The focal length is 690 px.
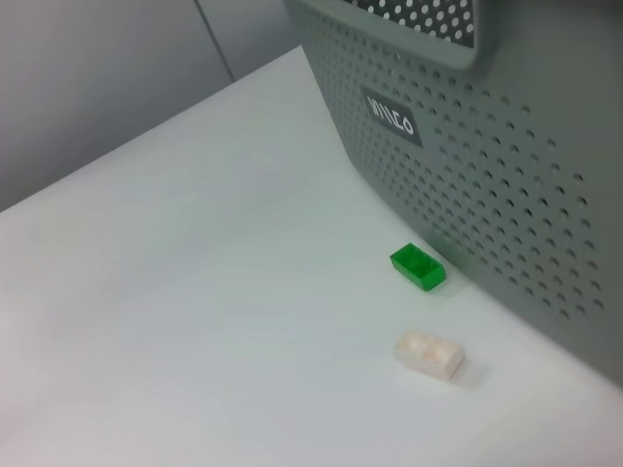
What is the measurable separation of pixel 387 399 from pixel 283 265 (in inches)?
5.50

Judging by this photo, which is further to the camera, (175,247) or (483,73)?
(175,247)

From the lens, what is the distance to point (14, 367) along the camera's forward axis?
18.85 inches

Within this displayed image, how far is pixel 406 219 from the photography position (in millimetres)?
420

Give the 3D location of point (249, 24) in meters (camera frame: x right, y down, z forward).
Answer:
(-0.069, -0.233, 0.776)

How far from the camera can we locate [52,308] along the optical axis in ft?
1.703

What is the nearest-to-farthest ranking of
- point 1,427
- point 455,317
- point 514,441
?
point 514,441 < point 455,317 < point 1,427

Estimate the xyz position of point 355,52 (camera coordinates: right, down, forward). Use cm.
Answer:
(2.1, -8.7, 33.6)

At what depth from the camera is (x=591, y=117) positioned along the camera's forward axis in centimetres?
20.2

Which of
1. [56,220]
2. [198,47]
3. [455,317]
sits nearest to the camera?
[455,317]

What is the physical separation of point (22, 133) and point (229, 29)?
0.833ft

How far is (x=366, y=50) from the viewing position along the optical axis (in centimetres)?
32.2

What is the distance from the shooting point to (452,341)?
0.354m

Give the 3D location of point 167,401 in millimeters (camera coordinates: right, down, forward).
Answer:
(-83, 97, 398)

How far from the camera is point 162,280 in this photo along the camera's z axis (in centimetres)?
49.3

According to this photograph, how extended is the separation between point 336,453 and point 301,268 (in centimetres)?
14.4

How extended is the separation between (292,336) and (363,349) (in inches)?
1.92

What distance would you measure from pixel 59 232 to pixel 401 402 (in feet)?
1.272

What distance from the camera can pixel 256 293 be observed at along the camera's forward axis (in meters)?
0.443

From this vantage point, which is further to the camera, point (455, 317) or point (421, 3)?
point (421, 3)

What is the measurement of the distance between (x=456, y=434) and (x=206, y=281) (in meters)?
0.218

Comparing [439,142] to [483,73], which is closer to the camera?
[483,73]

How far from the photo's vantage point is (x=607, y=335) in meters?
0.276
